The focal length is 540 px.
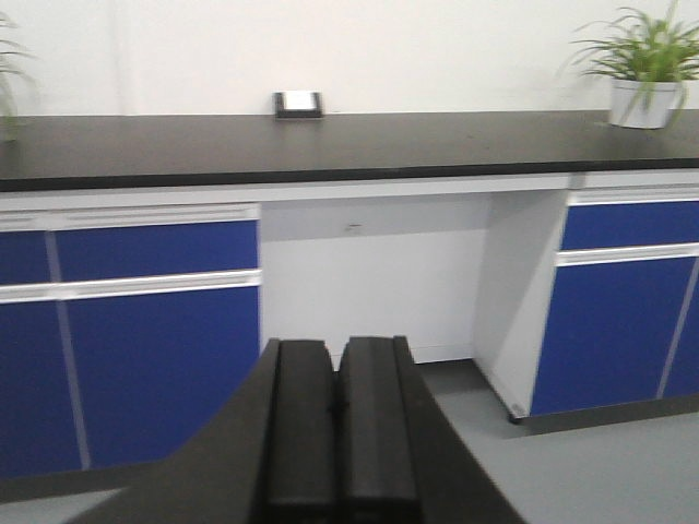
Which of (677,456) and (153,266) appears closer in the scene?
(153,266)

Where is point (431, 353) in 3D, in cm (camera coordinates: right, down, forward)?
(29.0, 37.0, 169.7)

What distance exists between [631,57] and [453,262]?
732 mm

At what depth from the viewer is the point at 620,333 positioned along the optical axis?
1361 millimetres

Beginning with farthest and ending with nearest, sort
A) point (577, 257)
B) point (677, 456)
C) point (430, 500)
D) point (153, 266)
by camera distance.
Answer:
point (677, 456)
point (577, 257)
point (153, 266)
point (430, 500)

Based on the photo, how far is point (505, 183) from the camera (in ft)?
3.717

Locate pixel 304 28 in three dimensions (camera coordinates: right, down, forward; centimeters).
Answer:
(-10.8, -62.0, 161.1)

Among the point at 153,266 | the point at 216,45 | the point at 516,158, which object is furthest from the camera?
the point at 216,45

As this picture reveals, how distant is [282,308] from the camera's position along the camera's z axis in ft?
5.055

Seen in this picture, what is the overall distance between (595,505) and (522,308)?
47.1cm

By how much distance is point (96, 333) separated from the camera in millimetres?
1094

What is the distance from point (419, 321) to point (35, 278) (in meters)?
1.044

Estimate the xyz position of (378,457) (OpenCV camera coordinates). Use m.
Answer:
(0.005, 0.032, 0.077)

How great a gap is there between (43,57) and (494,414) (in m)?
1.631

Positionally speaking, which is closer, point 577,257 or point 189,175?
point 189,175

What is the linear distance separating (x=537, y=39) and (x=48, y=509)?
186.6cm

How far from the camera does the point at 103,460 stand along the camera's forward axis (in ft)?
3.933

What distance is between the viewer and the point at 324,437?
8.5 centimetres

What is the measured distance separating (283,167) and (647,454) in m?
1.181

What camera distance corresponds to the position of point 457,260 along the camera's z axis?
158.1cm

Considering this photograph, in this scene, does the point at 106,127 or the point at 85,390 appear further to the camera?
the point at 106,127

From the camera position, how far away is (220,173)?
1.010 metres

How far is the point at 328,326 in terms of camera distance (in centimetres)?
159.2
